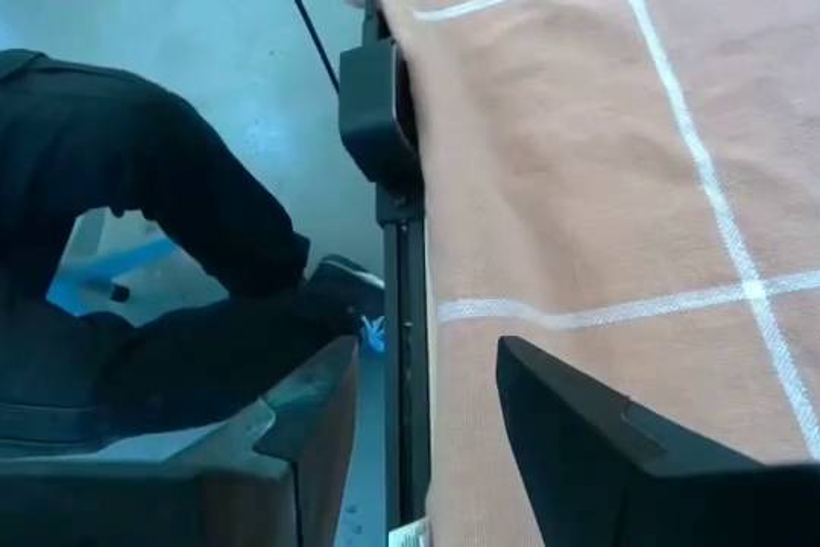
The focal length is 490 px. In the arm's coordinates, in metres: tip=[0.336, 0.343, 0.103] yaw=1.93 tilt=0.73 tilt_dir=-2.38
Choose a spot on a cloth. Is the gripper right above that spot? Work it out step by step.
Cloth: pixel (647, 128)
Where the gripper would land: (503, 390)
Offset right in the image ≈ 0.071 m
Offset up in the image ≈ 0.112 m
Image right, in the arm's axes = (cos(yaw), sin(yaw)) = (cos(1.93), sin(1.93)) = (-0.352, 0.936)
Image up, in the arm's axes = (-sin(yaw), cos(yaw)) = (-0.936, -0.352)
Move = offset right × image right + offset up × image up = 0.071 × (-0.352, 0.936) + 0.112 × (-0.936, -0.352) = (-0.130, 0.027) m
Target = tip + move = (0.336, 0.343) + (-0.130, 0.027) = (0.206, 0.370) m
Distance to move = √((-0.130)² + 0.027²) = 0.133 m
Lined up (within 0.02 m)? 0.133 ≥ 0.02, so no
